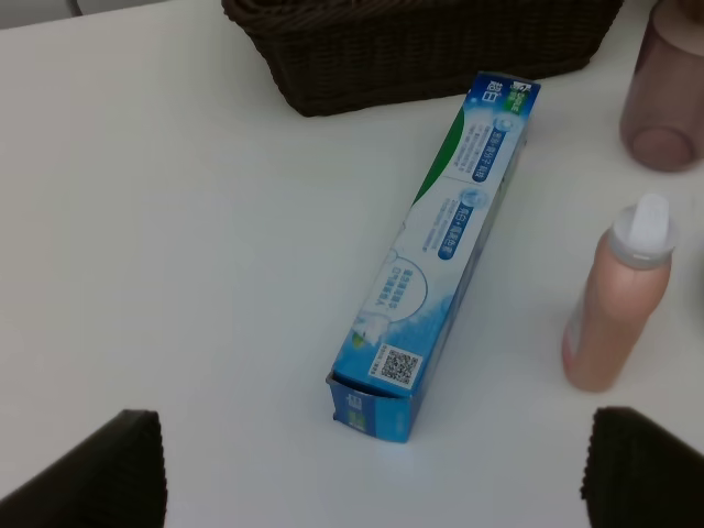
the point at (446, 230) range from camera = 0.36 m
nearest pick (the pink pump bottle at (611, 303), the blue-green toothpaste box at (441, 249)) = the pink pump bottle
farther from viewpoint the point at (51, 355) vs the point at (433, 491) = the point at (51, 355)
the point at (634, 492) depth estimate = 0.10 m
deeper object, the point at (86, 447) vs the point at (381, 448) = the point at (381, 448)
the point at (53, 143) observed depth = 0.49 m
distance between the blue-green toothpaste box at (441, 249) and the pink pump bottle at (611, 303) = 0.09 m
